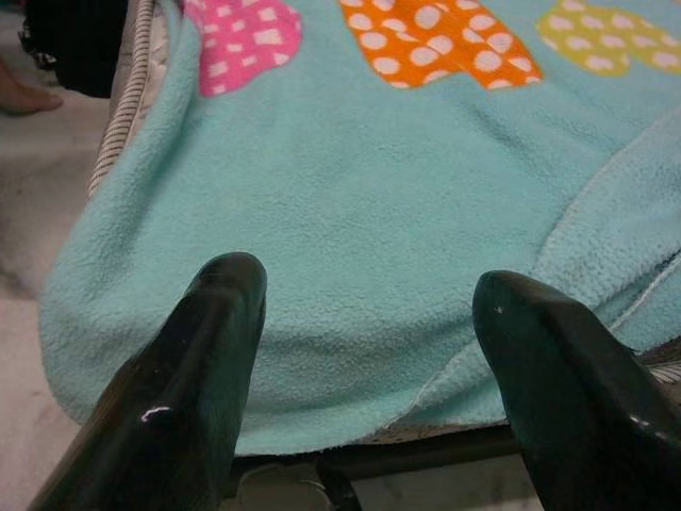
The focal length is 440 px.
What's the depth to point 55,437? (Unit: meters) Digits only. 0.555
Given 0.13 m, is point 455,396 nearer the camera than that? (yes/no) no
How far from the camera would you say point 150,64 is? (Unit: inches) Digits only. 11.5
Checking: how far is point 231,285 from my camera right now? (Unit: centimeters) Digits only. 8.3
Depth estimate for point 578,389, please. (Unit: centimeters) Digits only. 6.3
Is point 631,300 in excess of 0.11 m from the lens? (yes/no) yes
